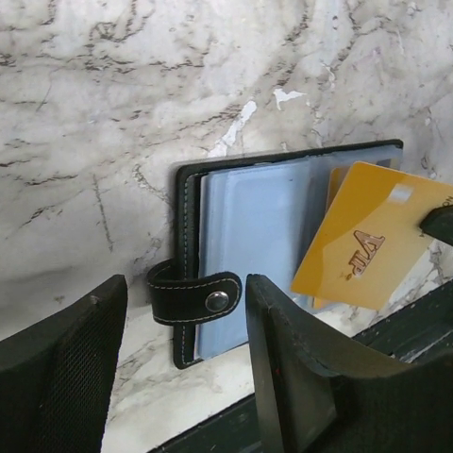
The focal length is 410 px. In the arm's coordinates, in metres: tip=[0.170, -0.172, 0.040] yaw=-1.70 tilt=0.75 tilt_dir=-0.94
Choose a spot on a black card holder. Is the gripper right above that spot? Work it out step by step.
Black card holder: at (192, 299)
Where the gripper would land: (145, 252)
Offset right in the picture: about 0.008 m
Offset up in the picture: about -0.014 m
Picture right, in the arm's axes = (cos(yaw), sin(yaw)) = (cos(-1.70), sin(-1.70)) = (-0.129, -0.992)
Picture up, in the arm's axes = (-sin(yaw), cos(yaw)) = (0.992, -0.129)
Move = offset right * picture right + offset up * picture up = 0.008 * (-0.129, -0.992) + (-0.014) * (0.992, -0.129) = (-0.015, -0.006) m
Target = tip + move = (0.170, -0.172) + (-0.015, -0.006) = (0.155, -0.178) m
Length of the move = sqrt((-0.015)^2 + (-0.006)^2) = 0.016 m
Lined up (within 0.02 m)? 0.016 < 0.02, so yes
